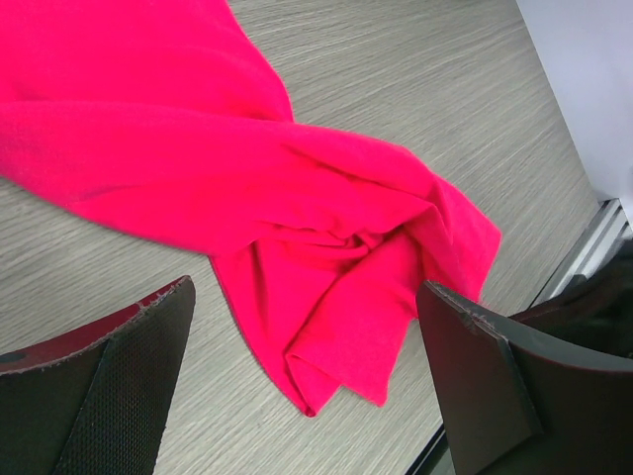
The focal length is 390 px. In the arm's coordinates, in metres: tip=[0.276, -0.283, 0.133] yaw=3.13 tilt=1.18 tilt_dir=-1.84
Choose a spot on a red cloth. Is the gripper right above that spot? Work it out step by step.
Red cloth: pixel (145, 118)
Going straight down, the gripper lands at: (213, 305)
Offset right in the picture ≈ -0.055 m
Offset up in the picture ≈ 0.097 m
Picture right, in the arm's axes = (cos(yaw), sin(yaw)) = (cos(3.13), sin(3.13)) = (-1.000, 0.012)
Picture up, in the arm's axes = (-sin(yaw), cos(yaw)) = (-0.012, -1.000)
Move = offset right · picture right + offset up · picture up = -0.055 · (-1.000, 0.012) + 0.097 · (-0.012, -1.000) = (0.054, -0.098) m
Target = tip + move = (0.276, -0.283) + (0.054, -0.098) = (0.330, -0.381) m
Length of the move = √(0.054² + (-0.098)²) = 0.112 m
Lined up (within 0.02 m)? 0.112 ≥ 0.02, so no
